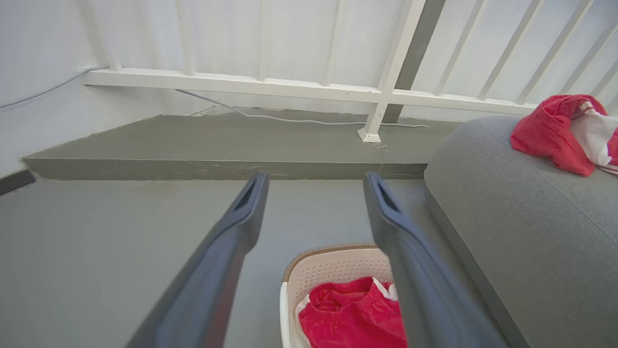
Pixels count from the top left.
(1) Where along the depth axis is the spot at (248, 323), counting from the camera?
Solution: 46.4 cm
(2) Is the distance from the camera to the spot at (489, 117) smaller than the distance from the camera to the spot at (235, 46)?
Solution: yep
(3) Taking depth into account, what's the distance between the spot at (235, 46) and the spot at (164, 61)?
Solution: 24.0 cm
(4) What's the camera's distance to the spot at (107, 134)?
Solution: 69.4 cm
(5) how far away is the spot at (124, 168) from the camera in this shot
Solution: 64.3 cm
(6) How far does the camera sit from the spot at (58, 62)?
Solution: 52.7 cm
